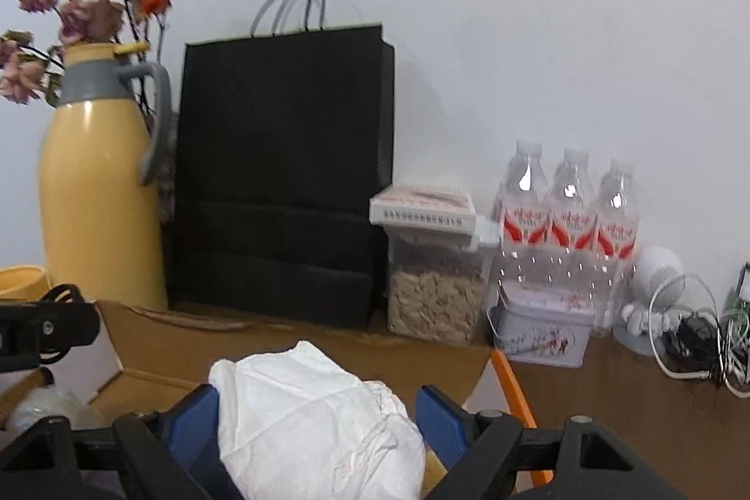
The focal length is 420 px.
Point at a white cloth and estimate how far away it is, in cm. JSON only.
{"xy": [305, 434], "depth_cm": 11.6}
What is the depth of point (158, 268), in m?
0.448
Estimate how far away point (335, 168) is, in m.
0.418
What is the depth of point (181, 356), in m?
0.328
